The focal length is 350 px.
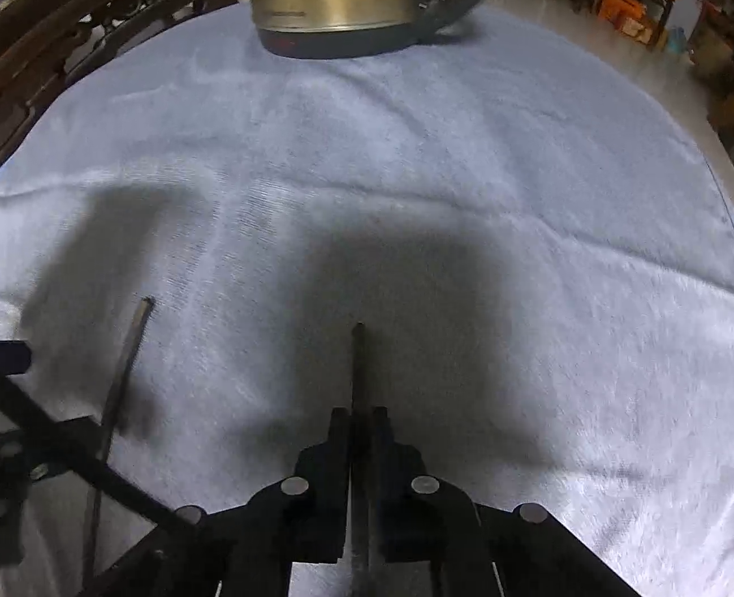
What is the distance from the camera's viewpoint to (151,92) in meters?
0.240

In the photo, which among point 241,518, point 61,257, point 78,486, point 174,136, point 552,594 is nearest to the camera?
point 552,594

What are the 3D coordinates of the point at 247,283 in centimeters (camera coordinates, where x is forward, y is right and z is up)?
(15.0, -5.4, 0.7)

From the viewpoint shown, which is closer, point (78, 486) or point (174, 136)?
point (78, 486)

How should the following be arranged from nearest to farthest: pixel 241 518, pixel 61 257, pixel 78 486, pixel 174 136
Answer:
pixel 241 518 < pixel 78 486 < pixel 61 257 < pixel 174 136

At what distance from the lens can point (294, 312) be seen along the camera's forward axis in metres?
0.147

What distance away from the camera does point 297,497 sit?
2.79 inches

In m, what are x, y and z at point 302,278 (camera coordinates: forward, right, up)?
(0.154, -0.029, 0.009)

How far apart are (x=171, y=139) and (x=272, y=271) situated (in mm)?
148

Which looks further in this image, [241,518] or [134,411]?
[134,411]

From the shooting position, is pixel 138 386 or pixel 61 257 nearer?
pixel 138 386

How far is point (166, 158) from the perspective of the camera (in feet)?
0.620

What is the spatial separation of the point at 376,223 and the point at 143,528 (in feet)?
0.575

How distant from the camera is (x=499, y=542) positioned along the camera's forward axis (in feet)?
0.197

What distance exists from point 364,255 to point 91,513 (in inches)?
7.03

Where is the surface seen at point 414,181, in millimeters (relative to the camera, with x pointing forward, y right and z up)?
(181, 26, 64)

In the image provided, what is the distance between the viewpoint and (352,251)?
0.524 feet

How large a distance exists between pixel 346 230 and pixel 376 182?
37 mm

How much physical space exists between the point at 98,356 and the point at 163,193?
0.100m

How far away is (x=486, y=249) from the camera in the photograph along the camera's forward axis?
0.535 ft

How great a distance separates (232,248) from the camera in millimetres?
157

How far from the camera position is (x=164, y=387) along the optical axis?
12.3 centimetres

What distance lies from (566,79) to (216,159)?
0.331 meters
